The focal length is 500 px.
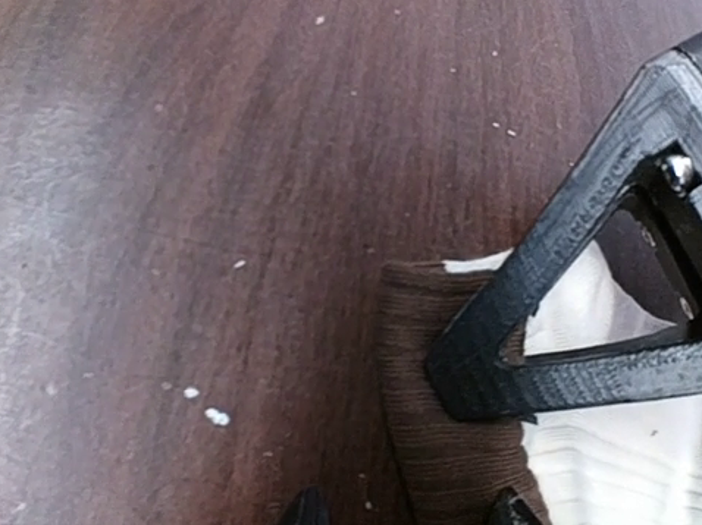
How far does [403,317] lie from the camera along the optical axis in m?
0.11

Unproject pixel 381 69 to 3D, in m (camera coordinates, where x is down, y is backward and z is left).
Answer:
(-0.052, -0.126, -0.007)

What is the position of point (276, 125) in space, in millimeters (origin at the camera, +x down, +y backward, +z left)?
(-32, -113, 18)

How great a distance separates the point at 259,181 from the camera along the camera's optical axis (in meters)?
0.11

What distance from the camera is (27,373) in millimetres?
84

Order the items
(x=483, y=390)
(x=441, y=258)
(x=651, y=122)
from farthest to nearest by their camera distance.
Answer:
(x=441, y=258) > (x=483, y=390) > (x=651, y=122)

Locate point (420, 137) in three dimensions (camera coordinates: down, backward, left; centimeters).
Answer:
(-3.3, -12.6, -1.8)

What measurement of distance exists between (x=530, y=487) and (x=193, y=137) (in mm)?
116

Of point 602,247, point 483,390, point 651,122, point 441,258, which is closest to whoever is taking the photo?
point 651,122

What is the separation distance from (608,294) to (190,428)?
119mm

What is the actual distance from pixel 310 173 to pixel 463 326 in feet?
0.16

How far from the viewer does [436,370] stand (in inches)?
4.00

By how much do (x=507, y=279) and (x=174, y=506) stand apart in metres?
0.08

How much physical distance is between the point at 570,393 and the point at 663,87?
5.9 centimetres

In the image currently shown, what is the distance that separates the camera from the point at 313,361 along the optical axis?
0.10m

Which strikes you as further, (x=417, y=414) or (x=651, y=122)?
(x=417, y=414)

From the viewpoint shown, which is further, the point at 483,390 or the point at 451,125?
the point at 451,125

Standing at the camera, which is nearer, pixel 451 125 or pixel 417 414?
pixel 417 414

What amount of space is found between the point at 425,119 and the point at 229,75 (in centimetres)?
5.2

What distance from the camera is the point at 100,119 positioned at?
0.10 m

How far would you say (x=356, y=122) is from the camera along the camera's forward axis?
12.1 cm

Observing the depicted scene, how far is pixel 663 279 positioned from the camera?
0.15 metres

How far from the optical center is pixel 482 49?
0.466ft
